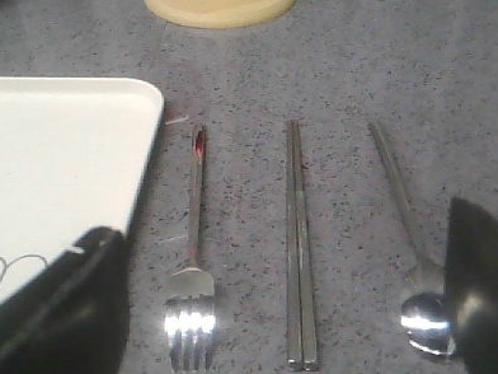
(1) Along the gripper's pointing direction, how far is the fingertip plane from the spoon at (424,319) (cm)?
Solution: 15.4 centimetres
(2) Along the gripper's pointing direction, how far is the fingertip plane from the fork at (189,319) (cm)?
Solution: 15.2 centimetres
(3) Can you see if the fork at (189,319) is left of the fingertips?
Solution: yep
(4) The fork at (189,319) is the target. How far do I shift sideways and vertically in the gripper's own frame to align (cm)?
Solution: 4.7 centimetres to the left, then 14.0 centimetres down
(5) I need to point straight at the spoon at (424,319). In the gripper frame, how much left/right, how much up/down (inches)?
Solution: 2.7 inches to the right, then 5.5 inches down
